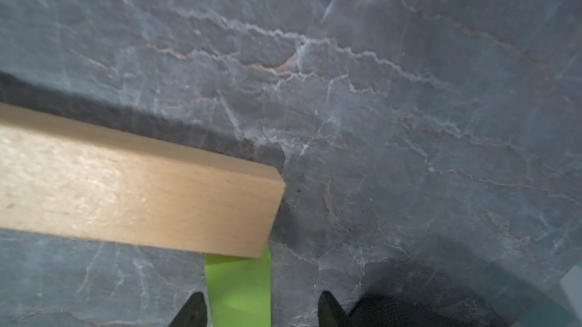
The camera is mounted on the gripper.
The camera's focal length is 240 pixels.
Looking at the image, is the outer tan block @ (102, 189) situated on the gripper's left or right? left
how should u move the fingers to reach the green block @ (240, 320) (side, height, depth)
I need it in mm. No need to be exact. left: 10mm, then down: 9mm, then forward: 3mm
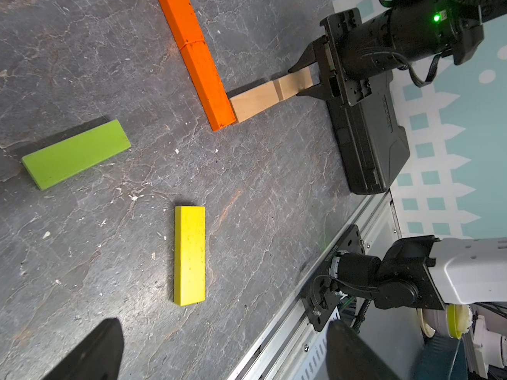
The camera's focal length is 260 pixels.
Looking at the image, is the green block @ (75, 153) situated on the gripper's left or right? left
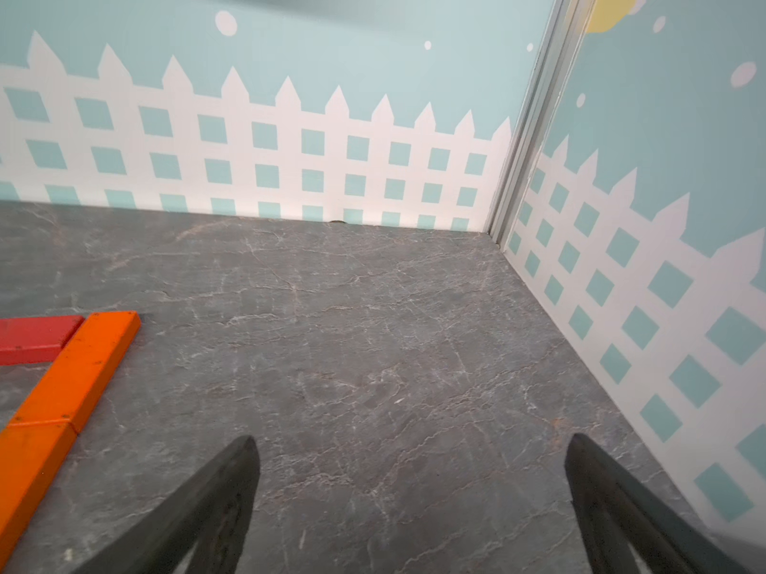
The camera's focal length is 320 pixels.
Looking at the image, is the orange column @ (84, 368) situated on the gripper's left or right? left
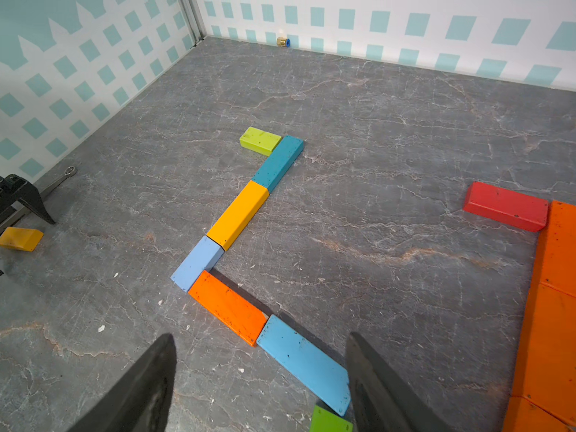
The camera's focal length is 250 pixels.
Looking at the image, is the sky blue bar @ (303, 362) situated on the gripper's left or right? right
